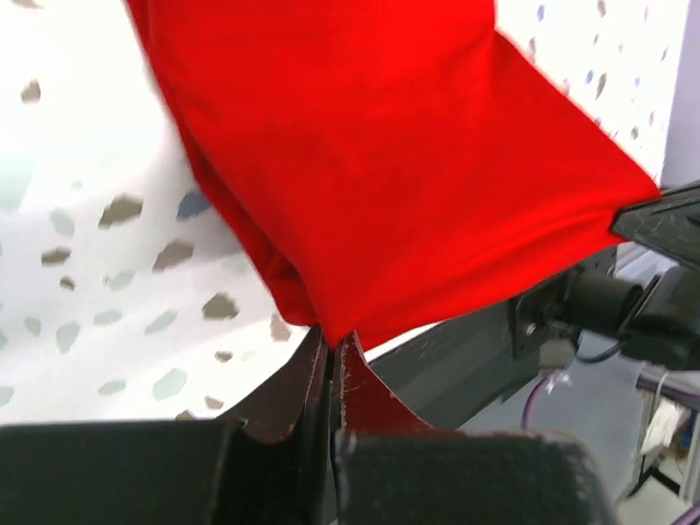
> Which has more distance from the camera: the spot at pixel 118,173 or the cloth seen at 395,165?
The cloth seen at 395,165
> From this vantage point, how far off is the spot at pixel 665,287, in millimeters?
361mm
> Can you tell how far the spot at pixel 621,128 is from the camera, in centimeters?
45.7cm
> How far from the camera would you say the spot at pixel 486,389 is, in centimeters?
40.2cm
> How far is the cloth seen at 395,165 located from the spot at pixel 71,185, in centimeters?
14.7cm
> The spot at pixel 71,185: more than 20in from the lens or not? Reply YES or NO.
NO
